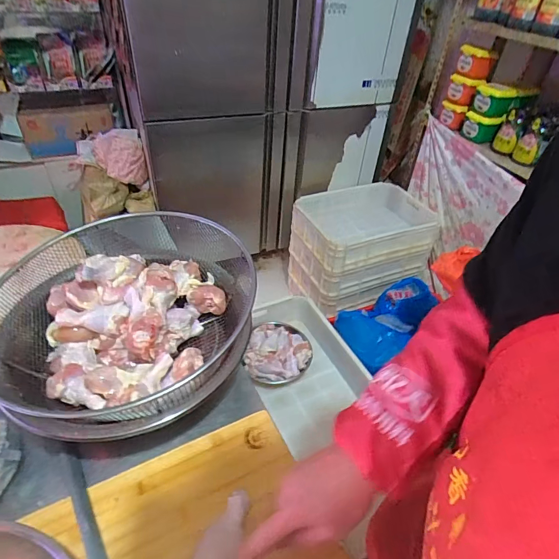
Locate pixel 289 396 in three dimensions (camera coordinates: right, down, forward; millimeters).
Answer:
(33, 385, 1255)

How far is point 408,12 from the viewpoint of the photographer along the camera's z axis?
5.397ft

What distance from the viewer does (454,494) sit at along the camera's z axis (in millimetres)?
308

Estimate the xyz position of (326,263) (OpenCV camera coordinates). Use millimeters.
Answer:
(216, -71, 1745)

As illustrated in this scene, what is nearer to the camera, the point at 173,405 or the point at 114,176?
the point at 173,405

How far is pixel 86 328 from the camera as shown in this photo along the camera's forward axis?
0.59 m

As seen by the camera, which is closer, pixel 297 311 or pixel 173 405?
pixel 173 405

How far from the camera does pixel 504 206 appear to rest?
143.2 cm

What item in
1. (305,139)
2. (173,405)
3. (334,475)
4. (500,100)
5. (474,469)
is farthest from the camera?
(305,139)

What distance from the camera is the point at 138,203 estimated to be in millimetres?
1606

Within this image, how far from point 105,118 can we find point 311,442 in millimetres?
1617

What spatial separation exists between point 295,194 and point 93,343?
5.648ft

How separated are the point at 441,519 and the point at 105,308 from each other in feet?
1.71

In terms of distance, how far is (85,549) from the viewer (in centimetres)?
45.8

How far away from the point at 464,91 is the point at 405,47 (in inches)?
18.13

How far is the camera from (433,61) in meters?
2.02

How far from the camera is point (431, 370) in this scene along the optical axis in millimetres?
392

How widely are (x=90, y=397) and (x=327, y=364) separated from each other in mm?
868

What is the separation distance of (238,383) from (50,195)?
1.55 m

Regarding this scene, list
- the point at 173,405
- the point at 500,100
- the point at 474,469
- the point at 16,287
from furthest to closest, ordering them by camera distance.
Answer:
the point at 500,100, the point at 16,287, the point at 173,405, the point at 474,469

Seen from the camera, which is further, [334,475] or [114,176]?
[114,176]

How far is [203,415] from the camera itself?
24.55 inches

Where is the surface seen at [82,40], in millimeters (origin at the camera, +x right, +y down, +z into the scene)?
(-855, -1039, 1654)
